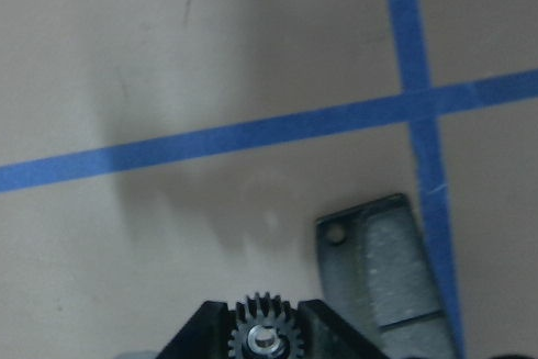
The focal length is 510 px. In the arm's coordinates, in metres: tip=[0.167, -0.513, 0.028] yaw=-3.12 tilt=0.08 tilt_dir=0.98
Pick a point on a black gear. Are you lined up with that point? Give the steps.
Black gear: at (266, 314)
Spot straight below the gripper: (259, 275)
Offset right in the image ≈ 0.000 m
Offset up in the image ≈ 0.013 m, ignoring height (the point only appears below the landing spot because of the viewpoint)
Image right, in the arm's axes = (cos(yaw), sin(yaw)) = (cos(-3.12), sin(-3.12)) = (-1.000, -0.022)
Image up, in the arm's axes = (-sin(yaw), cos(yaw)) = (0.022, -1.000)
Move = offset right × image right + offset up × image up = 0.000 × (-1.000, -0.022) + 0.013 × (0.022, -1.000) = (0.000, -0.013) m
Target = tip + move = (0.167, -0.513) + (0.000, -0.013) = (0.167, -0.526) m
Length of the move = √(0.000² + (-0.013)²) = 0.013 m
Lined up (within 0.02 m)? 0.013 < 0.02, so yes
